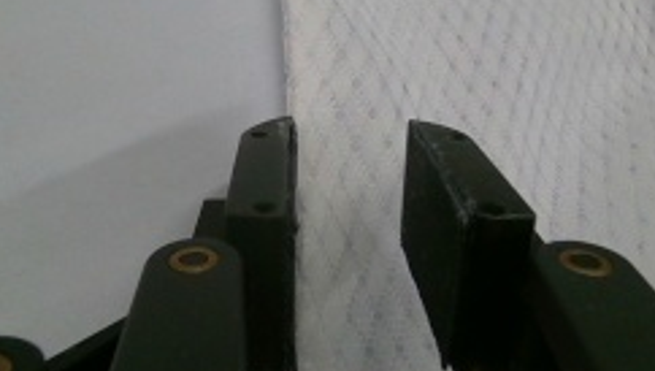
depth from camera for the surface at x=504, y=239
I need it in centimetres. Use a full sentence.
The distance between the lens and the surface at x=504, y=239 is 7.8 centimetres.

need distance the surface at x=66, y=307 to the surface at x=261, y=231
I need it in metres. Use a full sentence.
Taking depth into account, the surface at x=66, y=307 and the surface at x=261, y=231 are 0.046 metres apart.

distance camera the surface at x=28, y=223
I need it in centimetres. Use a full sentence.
From where the picture was taken, the surface at x=28, y=223 is about 10.3 centimetres away.

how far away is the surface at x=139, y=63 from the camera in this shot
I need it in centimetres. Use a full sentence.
The range from the camera to the surface at x=139, y=63 is 12.0 centimetres.

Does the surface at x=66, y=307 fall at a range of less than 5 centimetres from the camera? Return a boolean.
false

